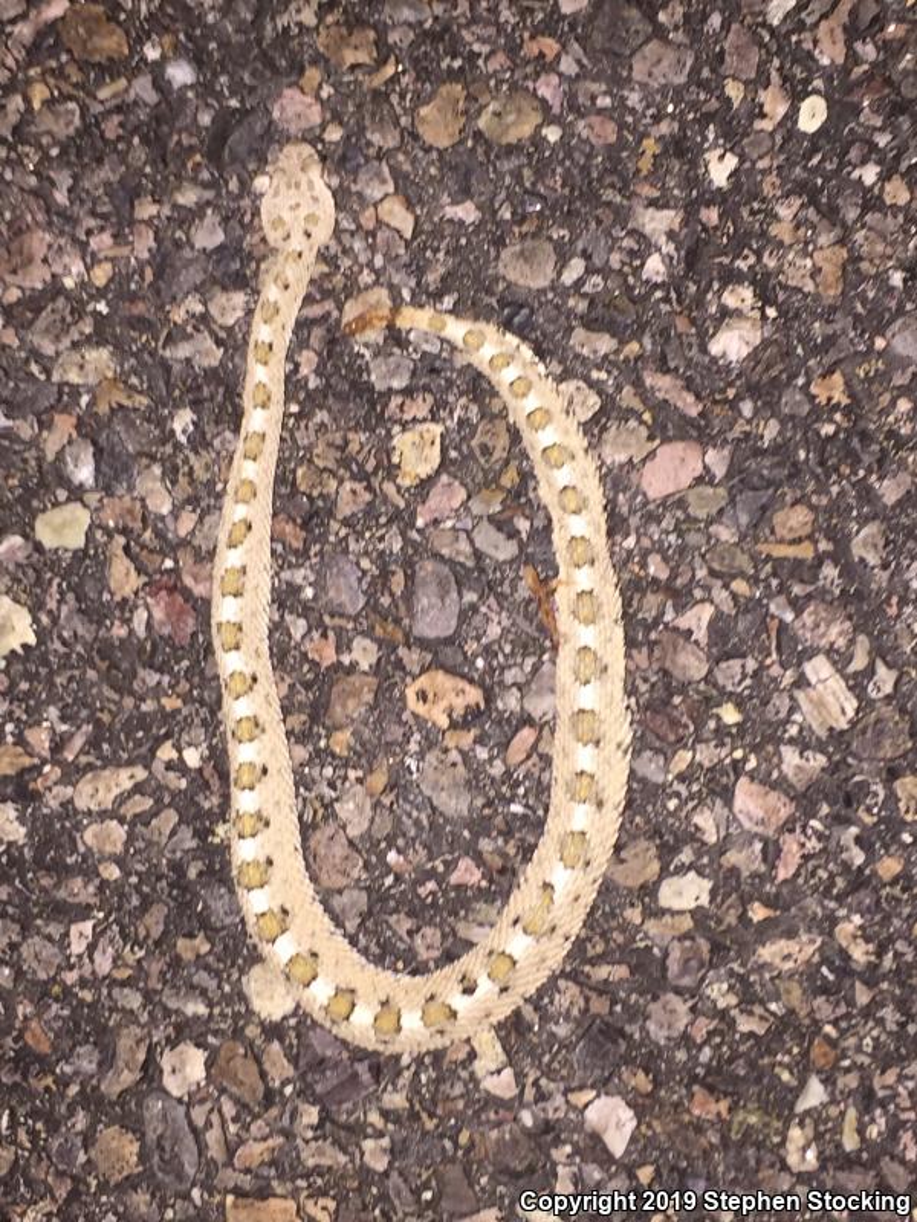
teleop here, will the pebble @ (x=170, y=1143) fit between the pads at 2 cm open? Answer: Yes
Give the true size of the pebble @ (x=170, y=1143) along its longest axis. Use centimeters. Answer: I make the pebble @ (x=170, y=1143) about 1.7 cm.
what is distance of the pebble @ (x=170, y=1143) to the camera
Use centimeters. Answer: Roughly 28.1 cm.
